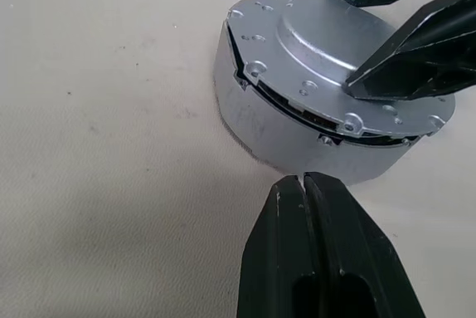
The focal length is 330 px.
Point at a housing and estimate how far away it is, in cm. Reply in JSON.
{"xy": [274, 133], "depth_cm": 11.8}
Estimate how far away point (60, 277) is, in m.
0.093
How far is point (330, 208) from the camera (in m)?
0.072
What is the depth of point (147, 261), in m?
0.102
